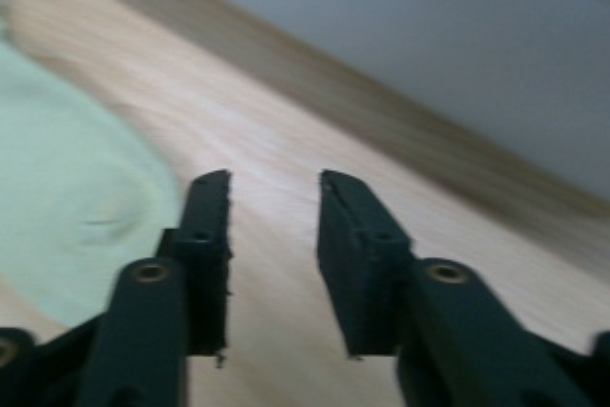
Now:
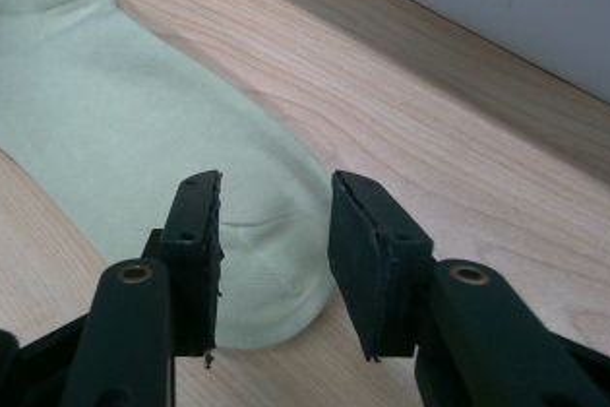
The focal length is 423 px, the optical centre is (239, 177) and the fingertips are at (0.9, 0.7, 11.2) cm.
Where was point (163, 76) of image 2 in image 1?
[41, 97]
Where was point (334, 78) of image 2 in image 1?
[193, 90]
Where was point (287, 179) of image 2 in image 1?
[143, 181]
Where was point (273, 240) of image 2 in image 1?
[128, 235]
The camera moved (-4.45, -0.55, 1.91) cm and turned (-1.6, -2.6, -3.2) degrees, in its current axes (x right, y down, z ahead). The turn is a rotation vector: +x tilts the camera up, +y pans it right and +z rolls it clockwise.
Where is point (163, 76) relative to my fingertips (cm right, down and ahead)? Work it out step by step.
Match in image 1: (41, 97)
Lens distortion: small
With the camera's turn undone = (41, 97) rotated by (1.6, 2.6, 3.2) degrees = (68, 76)
Disparity in x = 68 - 163 = -95 px
Pixels from centre = 68 - 239 = -171 px
Depth = (focal length × move right - pixels from centre × move ahead) / disparity = (423 × (-4.45) - (-171) × 1.91) / (-95) = (-1882.35 - (-326.61)) / (-95) = -1555.74 / (-95) = 16.4 cm
Right of the camera = (x - centre x) × depth / focal length = (163 - 239) × 16.4 / 423 = -2.9 cm
Down from the camera = (y - centre y) × depth / focal length = (76 - 177) × 16.4 / 423 = -3.9 cm
From the fingertips = (right, down, depth) - fingertips = (-2.9, -3.9, 16.4) - (0.9, 0.7, 11.2) = (-3.8, -4.6, 5.2) cm
Between the fingers? no
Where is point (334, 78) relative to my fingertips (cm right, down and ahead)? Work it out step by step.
Match in image 1: (193, 90)
Lens distortion: small
With the camera's turn undone = (193, 90) rotated by (1.6, 2.6, 3.2) degrees = (217, 76)
Disparity in x = 217 - 334 = -117 px
Pixels from centre = 217 - 239 = -22 px
Depth = (focal length × move right - pixels from centre × move ahead) / disparity = (423 × (-4.45) - (-22) × 1.91) / (-117) = (-1882.35 - (-42.02)) / (-117) = -1840.33 / (-117) = 15.7 cm
Right of the camera = (x - centre x) × depth / focal length = (334 - 239) × 15.7 / 423 = 3.5 cm
Down from the camera = (y - centre y) × depth / focal length = (78 - 177) × 15.7 / 423 = -3.7 cm
From the fingertips = (right, down, depth) - fingertips = (3.5, -3.7, 15.7) - (0.9, 0.7, 11.2) = (2.6, -4.4, 4.5) cm
Between the fingers? no
